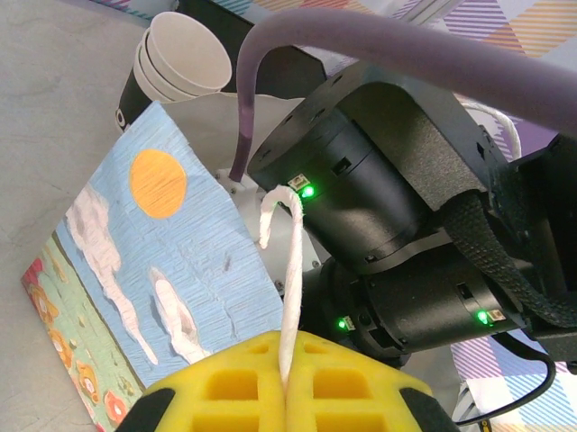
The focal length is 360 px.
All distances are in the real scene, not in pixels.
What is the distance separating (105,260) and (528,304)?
182mm

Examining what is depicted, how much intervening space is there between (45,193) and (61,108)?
0.107 m

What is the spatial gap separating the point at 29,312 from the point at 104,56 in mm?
325

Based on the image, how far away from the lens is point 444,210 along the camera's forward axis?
0.113 meters

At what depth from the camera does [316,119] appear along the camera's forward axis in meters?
0.109

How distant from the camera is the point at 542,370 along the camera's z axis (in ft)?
2.091

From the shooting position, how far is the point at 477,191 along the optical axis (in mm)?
107

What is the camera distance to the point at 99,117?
0.413 meters

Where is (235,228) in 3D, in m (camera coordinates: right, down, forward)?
(-0.017, 0.004, 0.125)

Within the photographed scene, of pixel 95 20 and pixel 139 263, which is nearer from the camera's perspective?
pixel 139 263

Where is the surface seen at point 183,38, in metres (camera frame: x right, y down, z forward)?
(-0.100, -0.179, 0.352)

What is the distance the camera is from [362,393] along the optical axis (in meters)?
0.069

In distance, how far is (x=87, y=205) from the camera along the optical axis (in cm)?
17.6

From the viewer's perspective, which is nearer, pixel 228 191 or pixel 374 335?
pixel 374 335

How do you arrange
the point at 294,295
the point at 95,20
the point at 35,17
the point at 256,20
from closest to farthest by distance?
the point at 294,295, the point at 35,17, the point at 95,20, the point at 256,20

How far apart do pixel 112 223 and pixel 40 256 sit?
142mm

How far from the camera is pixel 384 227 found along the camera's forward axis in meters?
0.118

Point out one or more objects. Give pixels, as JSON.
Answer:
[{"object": "handle", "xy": [289, 270]}]
